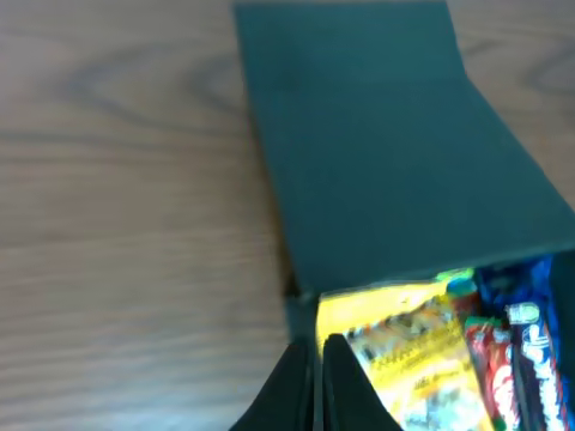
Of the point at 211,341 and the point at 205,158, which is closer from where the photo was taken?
the point at 211,341

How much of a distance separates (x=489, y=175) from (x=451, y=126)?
53mm

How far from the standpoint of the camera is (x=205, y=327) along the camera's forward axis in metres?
0.272

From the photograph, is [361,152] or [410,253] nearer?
[410,253]

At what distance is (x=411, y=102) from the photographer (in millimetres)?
308

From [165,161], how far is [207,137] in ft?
0.116

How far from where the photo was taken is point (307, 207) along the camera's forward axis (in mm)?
240

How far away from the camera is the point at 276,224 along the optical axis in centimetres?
29.3

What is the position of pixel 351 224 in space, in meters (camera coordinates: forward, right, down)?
(0.234, 0.039, 0.005)

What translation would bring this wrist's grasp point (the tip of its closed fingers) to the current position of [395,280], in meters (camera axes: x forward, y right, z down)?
(0.121, 0.055, 0.003)

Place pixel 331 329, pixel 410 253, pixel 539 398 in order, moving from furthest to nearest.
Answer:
pixel 539 398 > pixel 410 253 > pixel 331 329

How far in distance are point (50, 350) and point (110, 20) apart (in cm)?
23.7

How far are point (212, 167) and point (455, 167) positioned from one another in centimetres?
17.7

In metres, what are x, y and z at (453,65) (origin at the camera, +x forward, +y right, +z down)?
(0.339, 0.150, -0.136)

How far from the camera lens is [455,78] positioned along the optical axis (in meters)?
0.334

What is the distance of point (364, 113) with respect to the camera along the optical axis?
29.6 centimetres

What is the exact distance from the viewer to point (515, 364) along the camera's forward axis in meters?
0.255

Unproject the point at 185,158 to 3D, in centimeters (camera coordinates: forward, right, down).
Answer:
(29.1, -7.4, -4.2)

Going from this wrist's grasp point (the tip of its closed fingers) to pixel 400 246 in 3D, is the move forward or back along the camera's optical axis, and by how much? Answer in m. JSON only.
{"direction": "forward", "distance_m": 0.132}

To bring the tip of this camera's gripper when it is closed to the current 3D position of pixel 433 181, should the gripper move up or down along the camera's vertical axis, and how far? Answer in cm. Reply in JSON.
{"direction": "up", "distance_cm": 5.7}

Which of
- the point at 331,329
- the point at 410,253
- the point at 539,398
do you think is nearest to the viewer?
the point at 331,329

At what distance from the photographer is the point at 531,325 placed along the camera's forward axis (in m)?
0.252

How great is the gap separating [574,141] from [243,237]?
32.7 cm

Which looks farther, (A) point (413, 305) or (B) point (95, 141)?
(B) point (95, 141)

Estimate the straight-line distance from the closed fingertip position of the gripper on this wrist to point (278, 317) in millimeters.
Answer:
191

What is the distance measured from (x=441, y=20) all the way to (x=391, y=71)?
0.083 meters

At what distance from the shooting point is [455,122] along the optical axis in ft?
0.982
